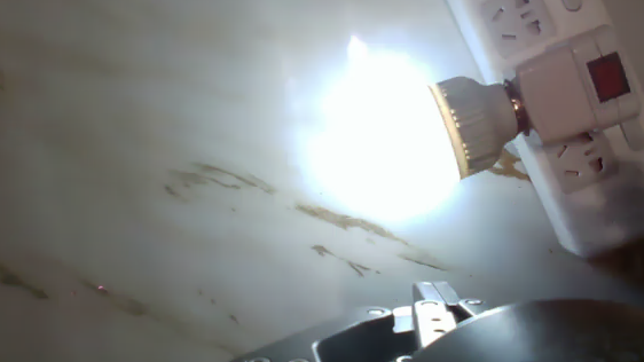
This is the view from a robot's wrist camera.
Of the long white power strip at 612,185 and the white bulb holder at 572,93, the shallower in depth is the white bulb holder.
Point 185,29 sits thirteen inches from the camera.
The Euclidean distance from the white bulb holder at 572,93 to point 206,128 measures nine inches.
Point 104,243 is at a depth of fourteen inches.
Point 258,261 appears at a camera distance of fourteen inches.
